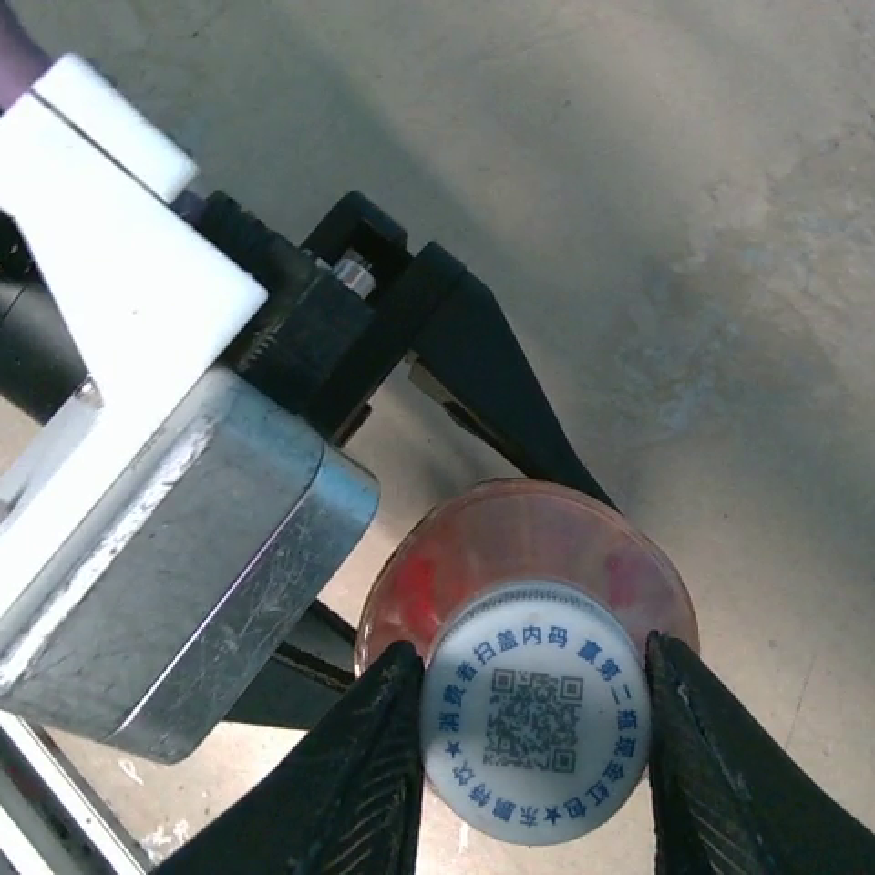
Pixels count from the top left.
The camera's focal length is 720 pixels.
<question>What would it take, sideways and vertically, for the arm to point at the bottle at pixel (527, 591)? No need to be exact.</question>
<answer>left by 1mm, up by 13mm</answer>
